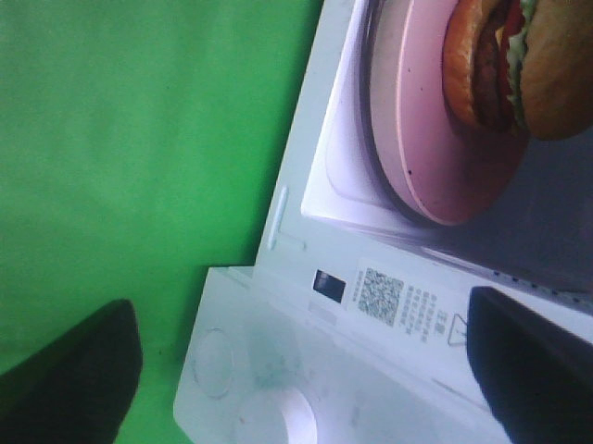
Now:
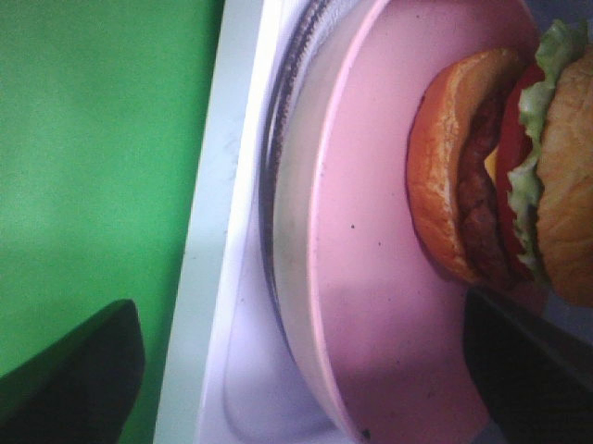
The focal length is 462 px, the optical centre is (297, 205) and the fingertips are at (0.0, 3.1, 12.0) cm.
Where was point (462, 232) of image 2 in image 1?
[474, 84]
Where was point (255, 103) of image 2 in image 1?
out of view
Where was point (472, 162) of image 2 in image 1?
[487, 35]
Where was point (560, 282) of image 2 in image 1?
[529, 112]
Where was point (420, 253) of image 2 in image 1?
[443, 109]
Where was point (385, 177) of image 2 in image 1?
[431, 44]
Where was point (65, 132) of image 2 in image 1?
out of view
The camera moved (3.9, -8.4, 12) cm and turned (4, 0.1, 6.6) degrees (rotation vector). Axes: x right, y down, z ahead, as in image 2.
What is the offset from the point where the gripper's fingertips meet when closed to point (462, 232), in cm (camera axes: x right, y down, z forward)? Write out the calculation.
In image 1: (474, 84)
Lens distortion: small
Corrected for the turn = (474, 84) rotated by (-4, -0.1, -6.6) degrees = (457, 99)
Shift in y = 99 − 232 = -133 px
Pixels from centre = 99 − 205 = -106 px
Depth = (focal length × move down − pixels from centre × move ahead) ÷ shift = (462 × (-8.4) − (-106) × 12) ÷ (-133) = (-3880.8 − (-1272)) ÷ (-133) = -2608.8 ÷ (-133) = 19.6 cm
Right of the camera = (x − centre x) × depth ÷ focal length = (462 − 297) × 19.6 ÷ 462 = 7.0 cm
Down from the camera = (y − centre y) × depth ÷ focal length = (232 − 205) × 19.6 ÷ 462 = 1.1 cm
Offset = (right, down, depth) − fingertips = (7.0, 1.1, 19.6) − (0.0, 3.1, 12.0) = (7.0, -2.0, 7.6) cm
Between the fingers? no
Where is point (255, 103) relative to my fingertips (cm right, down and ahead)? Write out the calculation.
In image 1: out of view, so can't triangulate
Estimated depth ≈ 15.6 cm
Right of the camera = (x − centre x) × depth ÷ focal length = (255 − 297) × 15.6 ÷ 462 = -1.4 cm
Down from the camera = (y − centre y) × depth ÷ focal length = (103 − 205) × 15.6 ÷ 462 = -3.4 cm
Offset = (right, down, depth) − fingertips = (-1.4, -3.4, 15.6) − (0.0, 3.1, 12.0) = (-1.4, -6.5, 3.6) cm
Between the fingers? no
